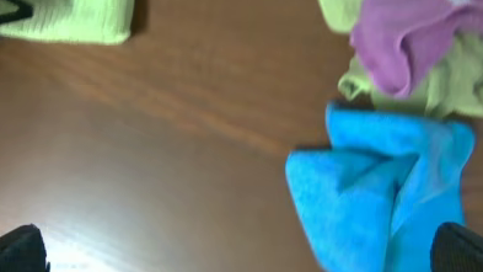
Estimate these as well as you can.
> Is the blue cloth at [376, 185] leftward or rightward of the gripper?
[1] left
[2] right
2
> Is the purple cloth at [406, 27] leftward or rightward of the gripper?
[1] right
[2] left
1
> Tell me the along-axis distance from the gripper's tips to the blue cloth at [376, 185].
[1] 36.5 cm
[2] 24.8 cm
2
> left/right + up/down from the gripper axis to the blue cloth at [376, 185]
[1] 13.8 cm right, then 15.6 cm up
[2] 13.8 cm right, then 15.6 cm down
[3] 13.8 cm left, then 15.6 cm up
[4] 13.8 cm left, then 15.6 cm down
2
